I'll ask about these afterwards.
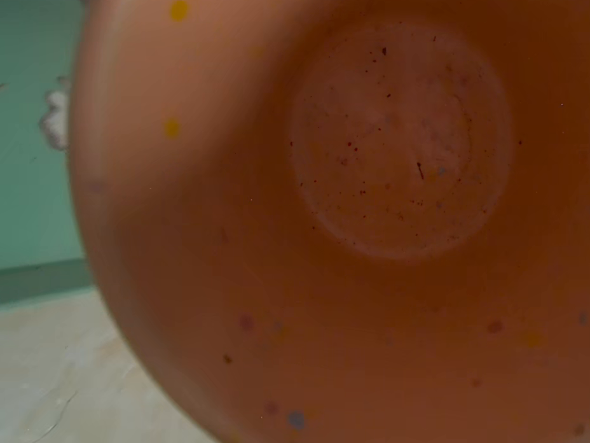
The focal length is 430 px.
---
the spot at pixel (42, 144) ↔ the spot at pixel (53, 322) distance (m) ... 0.079
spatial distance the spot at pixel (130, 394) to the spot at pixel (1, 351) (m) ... 0.075
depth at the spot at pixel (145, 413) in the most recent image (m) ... 0.292
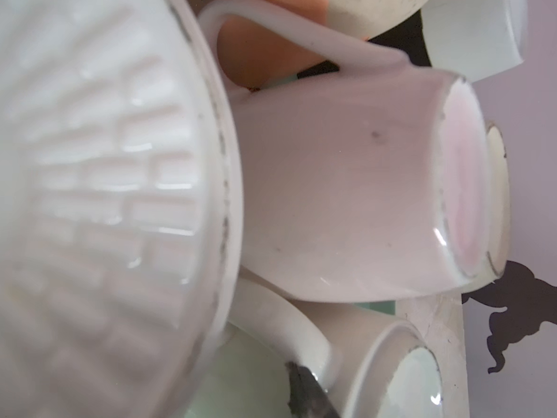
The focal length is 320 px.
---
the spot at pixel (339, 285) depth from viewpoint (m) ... 0.101
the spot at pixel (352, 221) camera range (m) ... 0.093
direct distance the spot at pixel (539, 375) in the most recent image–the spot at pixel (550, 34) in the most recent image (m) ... 0.445
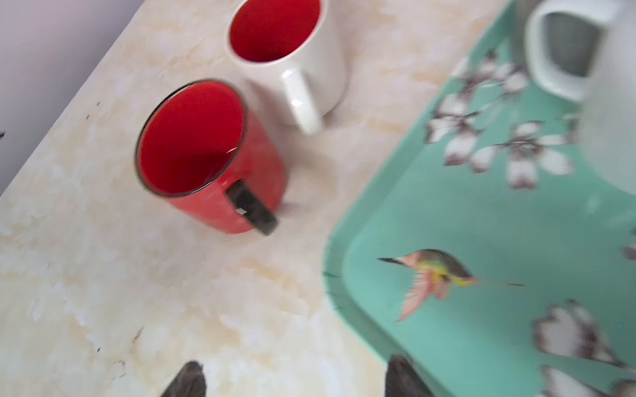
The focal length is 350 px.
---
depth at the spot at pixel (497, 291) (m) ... 0.228
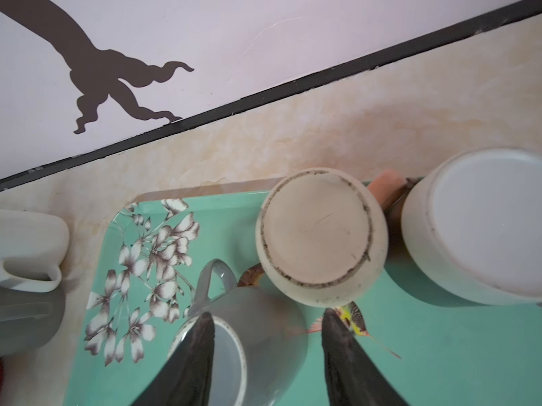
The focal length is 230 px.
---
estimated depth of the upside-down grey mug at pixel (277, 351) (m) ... 0.159
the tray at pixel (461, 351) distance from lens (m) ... 0.179
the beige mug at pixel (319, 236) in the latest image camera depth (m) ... 0.140
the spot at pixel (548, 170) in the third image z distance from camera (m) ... 0.246
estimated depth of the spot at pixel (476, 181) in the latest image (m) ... 0.116
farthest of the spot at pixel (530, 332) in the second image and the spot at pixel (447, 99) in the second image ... spot at pixel (530, 332) in the second image
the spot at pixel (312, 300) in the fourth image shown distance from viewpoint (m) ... 0.137
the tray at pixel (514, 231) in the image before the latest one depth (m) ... 0.238
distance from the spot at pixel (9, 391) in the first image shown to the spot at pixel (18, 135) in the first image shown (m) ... 0.105
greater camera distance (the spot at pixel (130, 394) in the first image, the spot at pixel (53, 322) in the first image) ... spot at pixel (130, 394) in the first image
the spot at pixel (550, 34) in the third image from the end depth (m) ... 0.464
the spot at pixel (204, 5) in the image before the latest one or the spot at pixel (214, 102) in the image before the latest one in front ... spot at pixel (214, 102) in the image before the latest one
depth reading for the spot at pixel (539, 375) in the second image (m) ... 0.533
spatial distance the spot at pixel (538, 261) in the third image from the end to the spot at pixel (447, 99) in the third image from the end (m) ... 0.538
